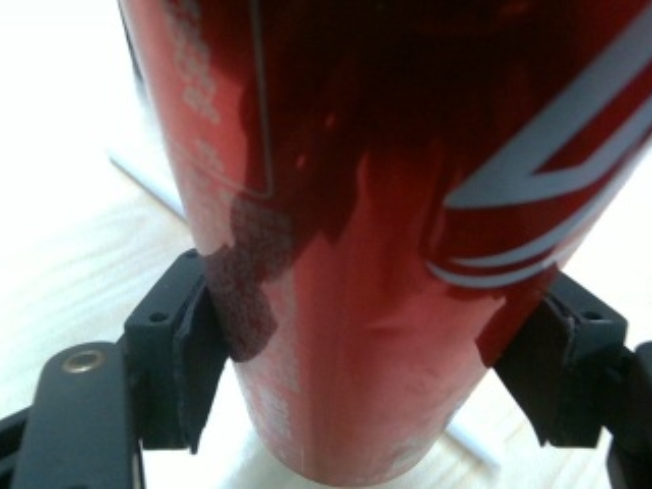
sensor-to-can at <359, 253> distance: 1.9 inches
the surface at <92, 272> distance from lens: 7.4 inches
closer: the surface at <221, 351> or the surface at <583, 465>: the surface at <221, 351>
